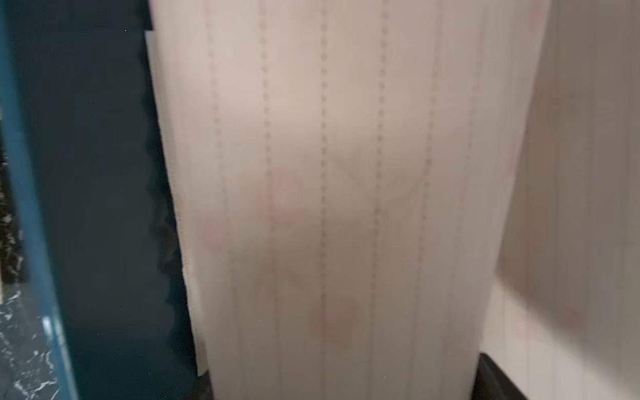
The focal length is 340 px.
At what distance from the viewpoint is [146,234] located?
14.1 cm

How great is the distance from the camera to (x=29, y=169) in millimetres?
97

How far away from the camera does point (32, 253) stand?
0.337ft

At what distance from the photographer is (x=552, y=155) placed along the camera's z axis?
0.092 metres

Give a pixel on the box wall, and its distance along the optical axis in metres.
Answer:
[17,130], 0.094 metres

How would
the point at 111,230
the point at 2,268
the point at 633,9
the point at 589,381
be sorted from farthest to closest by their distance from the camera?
the point at 2,268 → the point at 111,230 → the point at 589,381 → the point at 633,9

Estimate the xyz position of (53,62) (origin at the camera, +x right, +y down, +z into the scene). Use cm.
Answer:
(-7.3, -3.6, 10.1)

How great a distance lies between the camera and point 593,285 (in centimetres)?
9.0

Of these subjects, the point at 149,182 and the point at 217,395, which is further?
the point at 149,182

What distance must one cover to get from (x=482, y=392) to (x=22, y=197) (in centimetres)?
12.6

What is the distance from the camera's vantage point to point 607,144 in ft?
0.269

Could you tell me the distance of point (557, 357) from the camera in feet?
0.333

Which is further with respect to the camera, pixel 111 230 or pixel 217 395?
pixel 111 230

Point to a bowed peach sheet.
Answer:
(345, 130)

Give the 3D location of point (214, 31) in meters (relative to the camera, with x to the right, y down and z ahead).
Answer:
(-0.015, -0.023, 0.050)

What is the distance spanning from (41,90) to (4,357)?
15.7 centimetres

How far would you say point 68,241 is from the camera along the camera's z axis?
11.0 cm

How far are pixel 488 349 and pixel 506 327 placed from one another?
11 millimetres

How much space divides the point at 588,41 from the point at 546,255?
5.7 cm
